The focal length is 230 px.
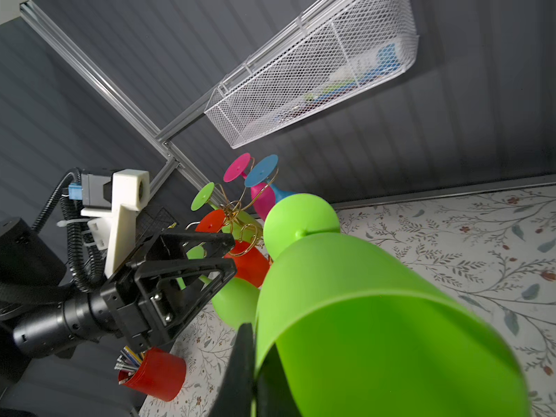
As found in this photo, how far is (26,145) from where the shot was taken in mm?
583

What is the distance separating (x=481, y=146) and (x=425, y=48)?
225mm

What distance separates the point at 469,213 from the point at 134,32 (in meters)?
0.87

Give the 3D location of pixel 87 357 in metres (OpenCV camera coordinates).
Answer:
(-0.572, 0.417, 0.655)

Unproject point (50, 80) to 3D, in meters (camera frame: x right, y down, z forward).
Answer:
(-0.684, -0.359, 0.633)

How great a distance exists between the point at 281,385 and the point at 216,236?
0.20 m

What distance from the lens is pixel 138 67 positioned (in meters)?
0.64

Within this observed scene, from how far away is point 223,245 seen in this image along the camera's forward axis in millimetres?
259

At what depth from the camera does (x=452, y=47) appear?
39.4 centimetres

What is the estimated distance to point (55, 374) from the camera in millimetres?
599

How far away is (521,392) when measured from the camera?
0.09m

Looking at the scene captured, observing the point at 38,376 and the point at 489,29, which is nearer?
the point at 489,29

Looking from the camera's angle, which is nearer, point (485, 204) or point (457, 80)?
point (457, 80)

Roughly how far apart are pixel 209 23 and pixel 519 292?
72.4 centimetres

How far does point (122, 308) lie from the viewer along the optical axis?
0.580 feet

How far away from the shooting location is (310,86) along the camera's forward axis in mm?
427

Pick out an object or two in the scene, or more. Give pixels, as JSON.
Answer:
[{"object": "wine glass", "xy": [368, 307]}]

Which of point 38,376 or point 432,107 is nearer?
point 432,107
